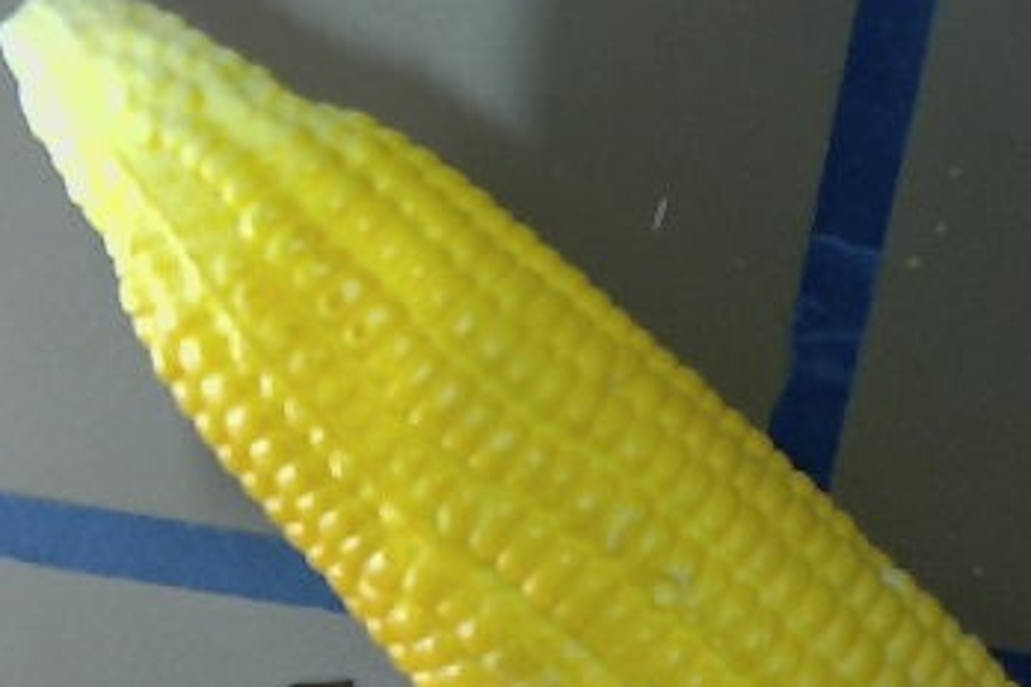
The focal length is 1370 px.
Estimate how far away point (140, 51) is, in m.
0.157
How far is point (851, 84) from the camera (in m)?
0.181
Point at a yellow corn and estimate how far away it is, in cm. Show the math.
Location: (697, 673)
Opposite edges: (406, 667), (690, 372)
Size in the image = sqrt((690 - 406)**2 + (667 - 372)**2) = 409 px
Physical size ~ 4.7 cm
Depth = focal length * physical size / size in the image = 1370 * 4.7 / 409 = 15.7 cm
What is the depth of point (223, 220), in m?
0.153
